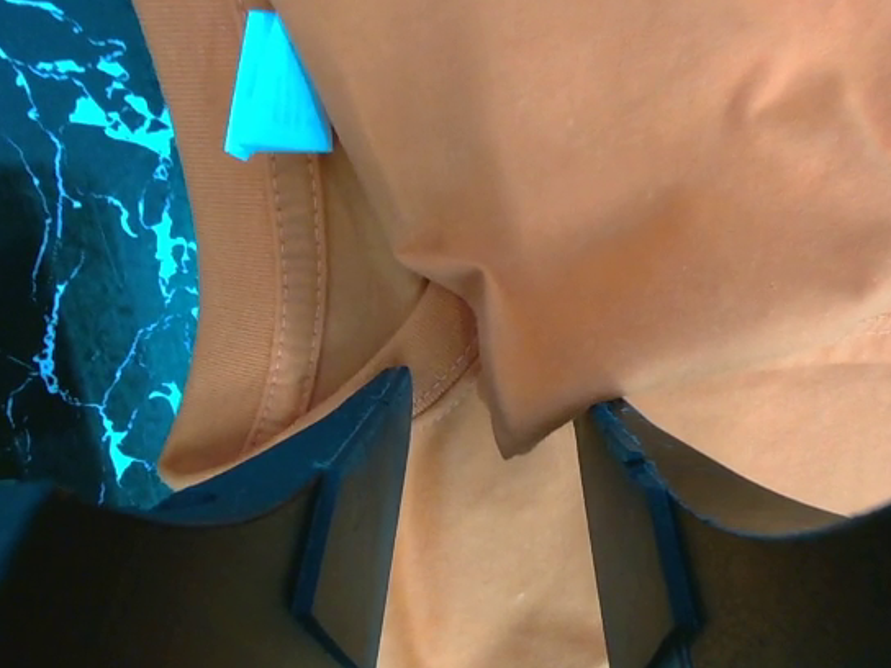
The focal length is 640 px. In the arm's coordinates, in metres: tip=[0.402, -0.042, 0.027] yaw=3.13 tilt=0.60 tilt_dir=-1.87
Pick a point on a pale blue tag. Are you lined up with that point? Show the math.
Pale blue tag: pixel (277, 115)
Where the gripper would land if it went straight down: (492, 393)
Offset right in the image ≈ -0.042 m
Offset up in the image ≈ 0.063 m
Image right, in the arm's axes = (cos(yaw), sin(yaw)) = (cos(3.13), sin(3.13)) = (-1.000, 0.012)
Image up, in the arm's axes = (-sin(yaw), cos(yaw)) = (-0.012, -1.000)
Move = offset right × image right + offset up × image up = -0.042 × (-1.000, 0.012) + 0.063 × (-0.012, -1.000) = (0.041, -0.064) m
Goal = tip + move = (0.402, -0.042) + (0.041, -0.064) = (0.443, -0.106) m
Length of the move = √(0.041² + (-0.064)²) = 0.076 m
Lined up (within 0.02 m)? 0.076 ≥ 0.02, so no
